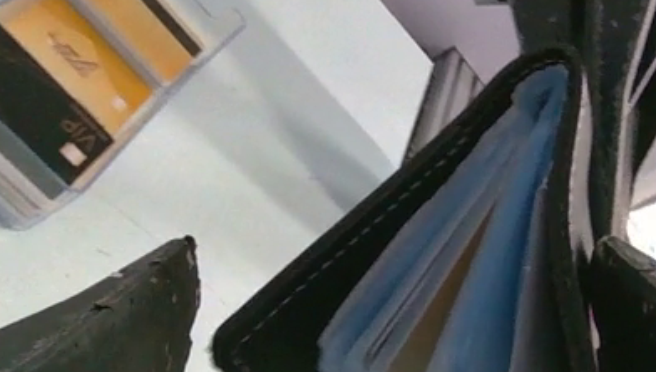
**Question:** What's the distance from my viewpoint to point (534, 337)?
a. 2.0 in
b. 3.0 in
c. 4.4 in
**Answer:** c. 4.4 in

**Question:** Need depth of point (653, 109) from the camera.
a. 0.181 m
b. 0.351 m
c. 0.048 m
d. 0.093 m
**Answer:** a. 0.181 m

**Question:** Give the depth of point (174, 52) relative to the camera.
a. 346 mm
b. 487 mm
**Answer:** b. 487 mm

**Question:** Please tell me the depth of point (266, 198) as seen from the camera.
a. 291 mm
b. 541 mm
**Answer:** b. 541 mm

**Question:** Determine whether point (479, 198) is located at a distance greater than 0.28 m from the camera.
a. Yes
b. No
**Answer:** b. No

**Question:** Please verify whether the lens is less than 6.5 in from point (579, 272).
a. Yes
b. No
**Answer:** a. Yes

